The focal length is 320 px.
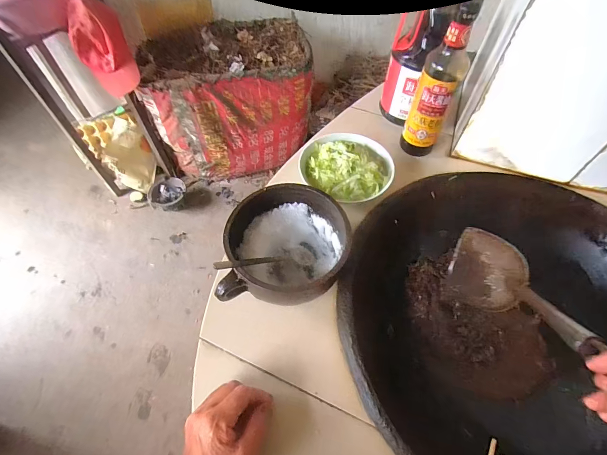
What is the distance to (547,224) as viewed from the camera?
0.569 metres

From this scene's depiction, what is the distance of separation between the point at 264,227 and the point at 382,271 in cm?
20.9

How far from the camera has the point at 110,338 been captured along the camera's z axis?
1.182 m

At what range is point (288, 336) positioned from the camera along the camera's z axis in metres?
0.427

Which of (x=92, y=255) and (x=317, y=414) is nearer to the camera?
(x=317, y=414)

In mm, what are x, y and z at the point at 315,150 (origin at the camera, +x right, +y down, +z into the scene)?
(20, -131, 552)

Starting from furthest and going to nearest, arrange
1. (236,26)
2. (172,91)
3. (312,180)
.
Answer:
(236,26) > (172,91) > (312,180)

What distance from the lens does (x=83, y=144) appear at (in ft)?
4.477

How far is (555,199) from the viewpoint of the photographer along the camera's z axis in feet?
1.838

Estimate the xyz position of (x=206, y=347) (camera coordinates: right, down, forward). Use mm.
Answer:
(-125, 154, 417)

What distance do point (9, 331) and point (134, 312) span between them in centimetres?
44.4

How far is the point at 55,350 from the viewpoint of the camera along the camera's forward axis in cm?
117.2

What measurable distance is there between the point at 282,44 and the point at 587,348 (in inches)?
53.97

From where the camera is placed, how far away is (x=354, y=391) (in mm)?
390

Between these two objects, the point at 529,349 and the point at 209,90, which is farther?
the point at 209,90

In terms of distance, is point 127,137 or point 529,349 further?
point 127,137

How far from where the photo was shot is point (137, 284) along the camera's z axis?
1.300m

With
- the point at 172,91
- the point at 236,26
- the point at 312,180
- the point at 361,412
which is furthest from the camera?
the point at 236,26

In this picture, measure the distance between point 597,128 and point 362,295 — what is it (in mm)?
466

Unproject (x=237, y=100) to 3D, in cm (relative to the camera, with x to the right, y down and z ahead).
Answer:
(-25.8, -49.3, 125.7)

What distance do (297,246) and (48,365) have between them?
1204 millimetres

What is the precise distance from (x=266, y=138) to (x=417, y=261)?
104.2 centimetres

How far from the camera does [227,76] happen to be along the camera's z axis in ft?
3.868
